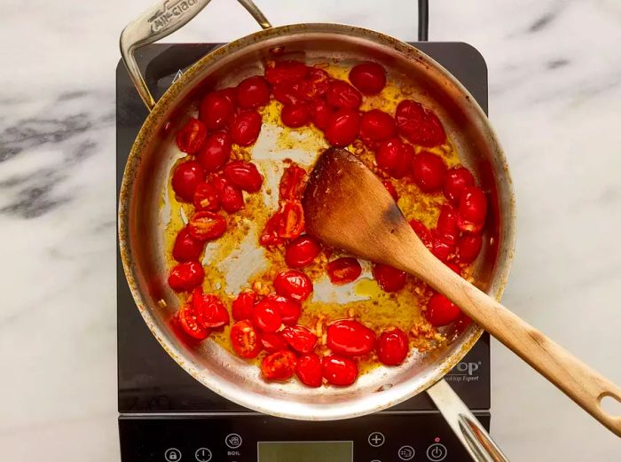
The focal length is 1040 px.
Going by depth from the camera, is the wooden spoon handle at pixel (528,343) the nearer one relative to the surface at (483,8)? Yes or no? yes
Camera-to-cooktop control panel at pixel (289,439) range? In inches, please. The depth is 31.0 in.
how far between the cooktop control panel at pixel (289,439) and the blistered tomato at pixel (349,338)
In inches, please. Best guess: 3.5 in.
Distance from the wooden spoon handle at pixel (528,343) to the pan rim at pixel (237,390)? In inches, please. That's roughly 8.6 in.
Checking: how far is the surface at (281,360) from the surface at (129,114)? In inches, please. About 8.6 in, straight-line.
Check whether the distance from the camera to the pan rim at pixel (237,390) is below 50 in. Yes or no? yes
